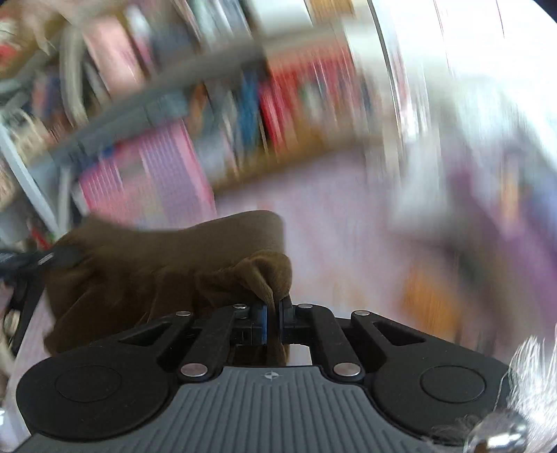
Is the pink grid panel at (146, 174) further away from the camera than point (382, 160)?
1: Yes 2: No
1: Yes

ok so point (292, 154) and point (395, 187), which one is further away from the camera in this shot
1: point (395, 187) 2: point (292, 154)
2: point (292, 154)

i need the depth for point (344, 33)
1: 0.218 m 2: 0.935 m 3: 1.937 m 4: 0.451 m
4: 0.451 m

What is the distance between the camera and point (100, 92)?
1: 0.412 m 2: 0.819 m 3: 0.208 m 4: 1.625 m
1: 0.412 m

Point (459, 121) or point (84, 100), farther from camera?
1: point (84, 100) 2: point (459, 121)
2: point (459, 121)

